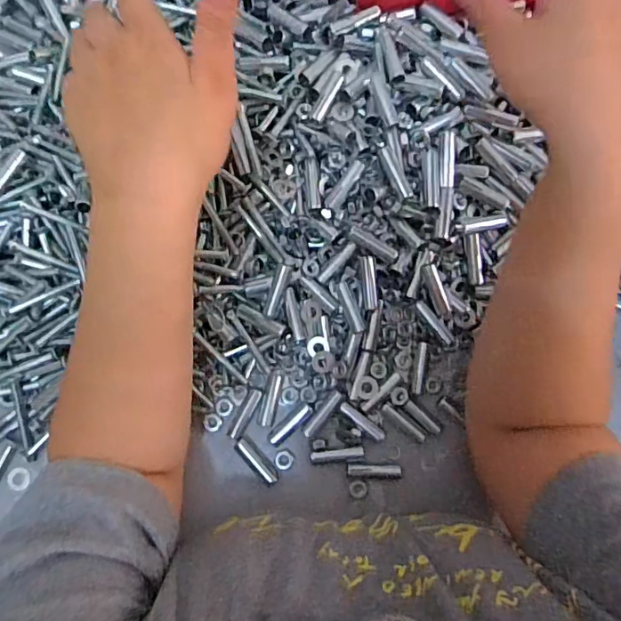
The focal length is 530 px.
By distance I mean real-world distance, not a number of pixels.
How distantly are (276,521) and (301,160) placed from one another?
24.8cm

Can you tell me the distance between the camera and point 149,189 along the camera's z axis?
0.801 ft

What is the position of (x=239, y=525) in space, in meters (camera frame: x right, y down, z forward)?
(-0.043, 0.131, 0.324)

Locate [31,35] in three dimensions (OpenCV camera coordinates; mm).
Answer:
(-233, -230, 445)

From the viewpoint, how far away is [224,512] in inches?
14.93

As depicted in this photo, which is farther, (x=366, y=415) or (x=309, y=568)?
(x=366, y=415)

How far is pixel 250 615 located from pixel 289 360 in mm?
186

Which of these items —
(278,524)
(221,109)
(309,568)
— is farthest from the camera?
(278,524)

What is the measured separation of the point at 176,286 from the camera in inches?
10.83

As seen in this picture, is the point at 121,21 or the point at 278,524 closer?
the point at 121,21

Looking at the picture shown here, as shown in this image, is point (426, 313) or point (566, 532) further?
point (426, 313)

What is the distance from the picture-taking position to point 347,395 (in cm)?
39.3

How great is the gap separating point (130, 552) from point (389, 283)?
246mm

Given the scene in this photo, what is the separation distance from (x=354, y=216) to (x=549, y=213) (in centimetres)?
15.1

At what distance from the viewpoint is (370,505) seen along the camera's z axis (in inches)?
15.08

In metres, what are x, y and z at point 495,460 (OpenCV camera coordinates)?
(0.117, 0.095, 0.338)

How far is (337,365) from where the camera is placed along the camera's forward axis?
1.298 ft

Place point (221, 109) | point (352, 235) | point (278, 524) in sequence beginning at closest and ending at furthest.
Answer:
point (221, 109) → point (278, 524) → point (352, 235)

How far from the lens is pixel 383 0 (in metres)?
0.395

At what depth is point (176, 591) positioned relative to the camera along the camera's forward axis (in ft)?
0.840

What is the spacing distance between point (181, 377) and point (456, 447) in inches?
8.32

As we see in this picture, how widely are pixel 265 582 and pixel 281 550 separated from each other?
29mm

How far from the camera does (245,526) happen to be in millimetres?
322
